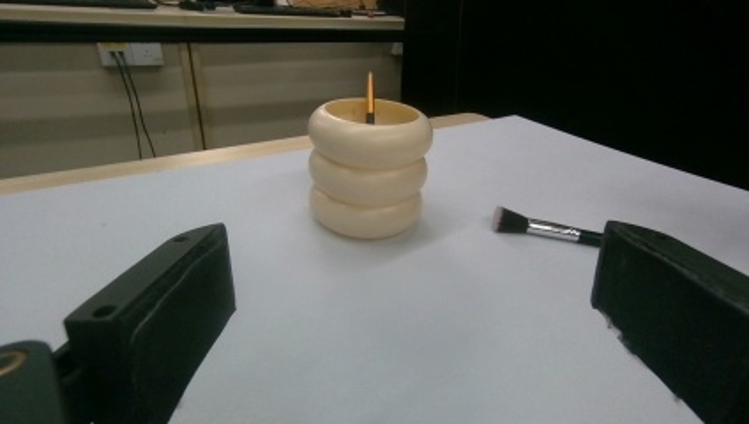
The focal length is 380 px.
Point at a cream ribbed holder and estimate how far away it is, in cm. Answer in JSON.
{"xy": [368, 163], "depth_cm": 28.5}
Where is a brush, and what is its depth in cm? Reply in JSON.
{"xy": [511, 223], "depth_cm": 34.8}
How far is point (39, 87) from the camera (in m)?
1.115
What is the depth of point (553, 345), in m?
0.240
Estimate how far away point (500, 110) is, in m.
1.386
